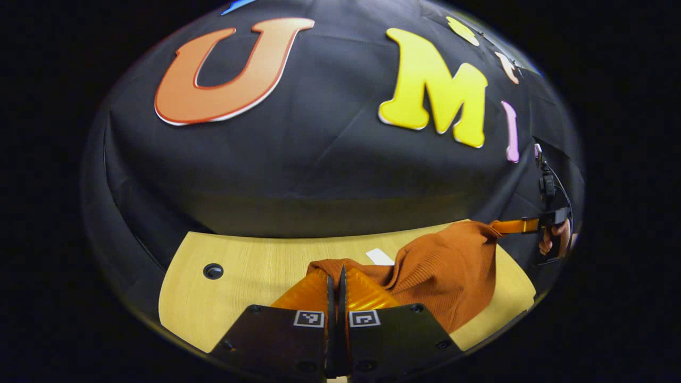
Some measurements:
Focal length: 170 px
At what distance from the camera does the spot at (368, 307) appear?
73 millimetres.
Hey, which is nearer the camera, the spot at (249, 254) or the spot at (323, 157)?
The spot at (323, 157).
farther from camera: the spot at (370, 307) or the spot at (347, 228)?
The spot at (347, 228).
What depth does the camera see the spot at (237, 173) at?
271 millimetres.
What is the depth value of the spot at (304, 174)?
304 millimetres.
